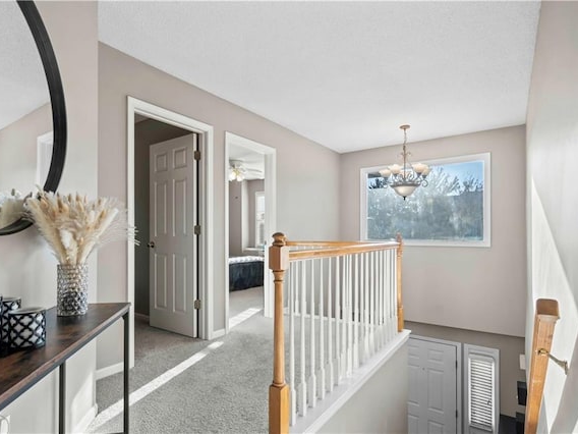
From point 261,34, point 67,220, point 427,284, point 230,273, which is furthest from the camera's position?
point 230,273

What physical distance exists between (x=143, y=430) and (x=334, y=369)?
1.24 meters

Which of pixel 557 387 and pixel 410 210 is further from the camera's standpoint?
pixel 410 210

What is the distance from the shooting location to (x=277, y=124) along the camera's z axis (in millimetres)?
4556

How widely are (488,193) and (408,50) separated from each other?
119 inches

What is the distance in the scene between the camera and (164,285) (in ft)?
12.5

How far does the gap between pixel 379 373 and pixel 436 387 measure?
3.26 m

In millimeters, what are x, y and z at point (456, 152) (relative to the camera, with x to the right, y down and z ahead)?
(2432, -942, 5172)

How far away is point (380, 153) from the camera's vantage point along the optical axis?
5.83 m

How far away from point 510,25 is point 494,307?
3.70 m

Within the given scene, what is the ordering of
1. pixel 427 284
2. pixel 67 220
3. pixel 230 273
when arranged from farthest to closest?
pixel 230 273
pixel 427 284
pixel 67 220

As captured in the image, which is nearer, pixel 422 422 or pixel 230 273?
pixel 422 422

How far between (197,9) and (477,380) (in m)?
5.72

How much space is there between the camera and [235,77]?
3.16 meters

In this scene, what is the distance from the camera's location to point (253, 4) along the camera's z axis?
7.03 feet

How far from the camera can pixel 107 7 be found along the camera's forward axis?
2169 mm

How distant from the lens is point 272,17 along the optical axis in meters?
2.28

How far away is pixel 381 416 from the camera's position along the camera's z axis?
2.91m

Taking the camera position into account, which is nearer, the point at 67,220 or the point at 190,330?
the point at 67,220

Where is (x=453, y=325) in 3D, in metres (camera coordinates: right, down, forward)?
(2.35, 1.55, 5.10)

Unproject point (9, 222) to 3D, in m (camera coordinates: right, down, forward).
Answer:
(-1.11, 0.02, 1.36)

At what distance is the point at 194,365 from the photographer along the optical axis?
2747 millimetres

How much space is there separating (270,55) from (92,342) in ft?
7.61
